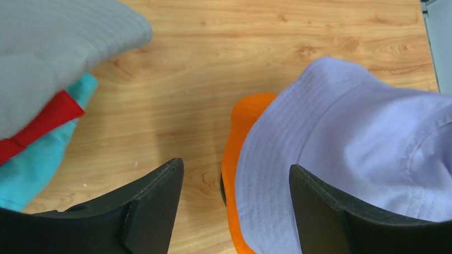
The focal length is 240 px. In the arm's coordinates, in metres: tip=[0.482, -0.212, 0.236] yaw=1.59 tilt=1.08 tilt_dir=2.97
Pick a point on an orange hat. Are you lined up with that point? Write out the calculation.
Orange hat: at (248, 109)
Where the gripper would land if lowered straight down: (186, 173)
Gap right in the image ≈ 0.048 m
Gap up in the image ≈ 0.070 m
Image right, in the arm's axes = (cos(yaw), sin(yaw)) = (cos(1.59), sin(1.59)) = (-0.019, 1.000)
Image up, in the arm's axes = (-sin(yaw), cos(yaw)) = (-1.000, -0.019)
Move = gap right × image right + gap up × image up = 0.048 × (-0.019, 1.000) + 0.070 × (-1.000, -0.019) = (-0.071, 0.047) m
New position = tip + move = (0.482, -0.212) + (-0.071, 0.047) = (0.411, -0.165) m
Distance to move = √((-0.071)² + 0.047²) = 0.085 m
Lined up (within 0.02 m)? 0.085 ≥ 0.02, so no
